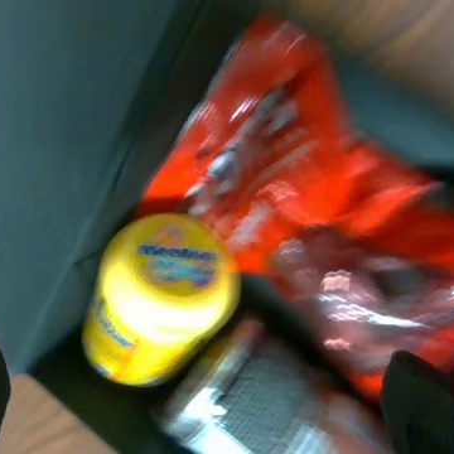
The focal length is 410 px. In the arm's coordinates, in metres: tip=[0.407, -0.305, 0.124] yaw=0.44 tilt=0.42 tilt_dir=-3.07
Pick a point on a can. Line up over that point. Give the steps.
Can: at (167, 288)
Going straight down, the gripper lands at: (265, 253)
Offset right in the picture ≈ -0.037 m
Offset up in the picture ≈ -0.016 m
Picture right, in the arm's axes = (cos(yaw), sin(yaw)) = (cos(0.44), sin(0.44)) = (0.905, 0.426)
Picture up, in the arm's axes = (-sin(yaw), cos(yaw)) = (-0.426, 0.905)
Move = offset right · picture right + offset up · picture up = -0.037 · (0.905, 0.426) + (-0.016) · (-0.426, 0.905) = (-0.027, -0.030) m
Target = tip + move = (0.407, -0.305) + (-0.027, -0.030) = (0.380, -0.335) m
Length of the move = √((-0.027)² + (-0.030)²) = 0.040 m
Lined up before the move (within 0.02 m)? 0.040 ≥ 0.02, so no
